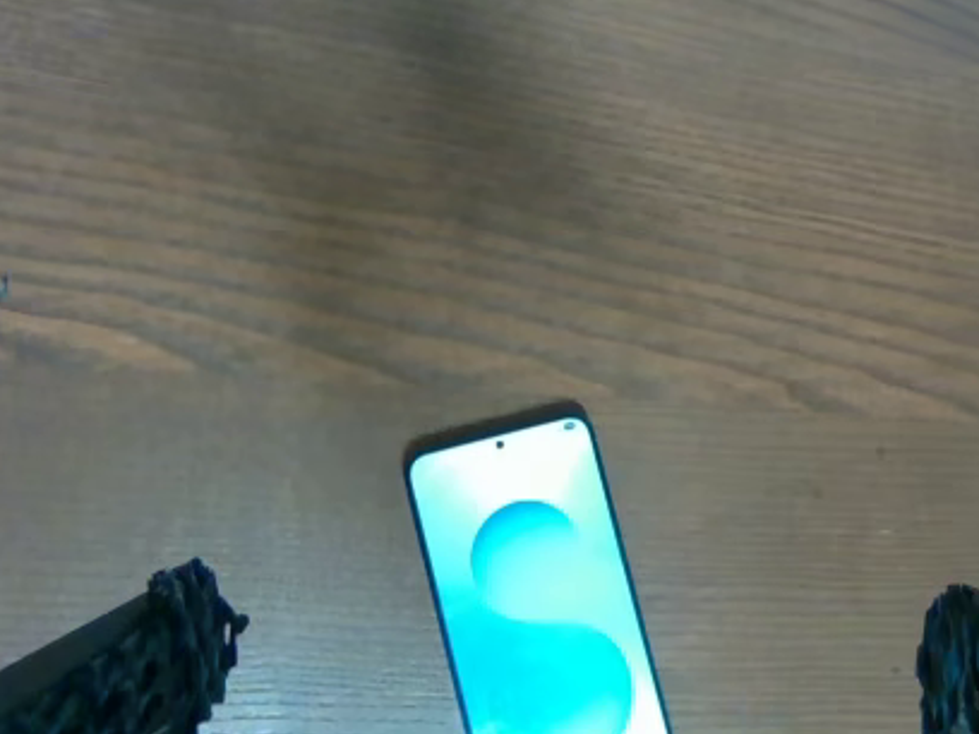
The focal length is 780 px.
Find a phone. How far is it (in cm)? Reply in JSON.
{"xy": [555, 680], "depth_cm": 29.2}
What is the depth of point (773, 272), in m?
0.354
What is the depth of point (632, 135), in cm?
34.7
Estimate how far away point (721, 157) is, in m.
0.357
